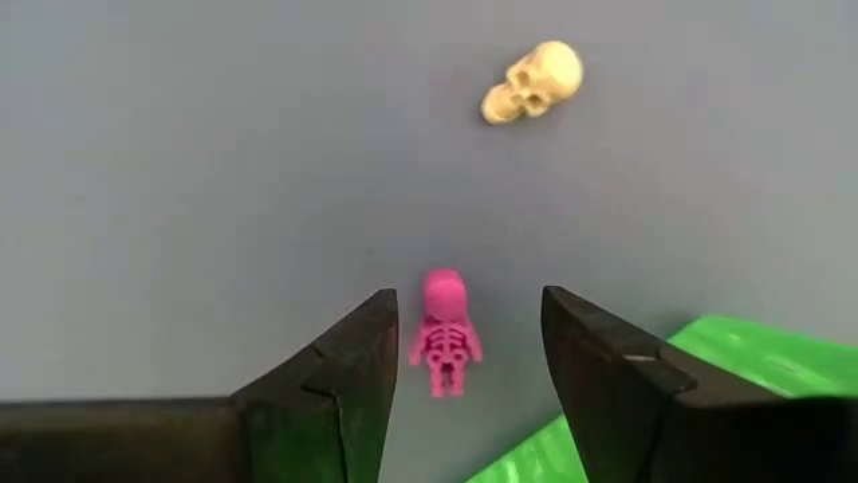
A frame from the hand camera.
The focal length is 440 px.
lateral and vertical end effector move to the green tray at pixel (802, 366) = 7.2 cm to the right and 0.4 cm down
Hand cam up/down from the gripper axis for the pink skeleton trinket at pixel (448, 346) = Down
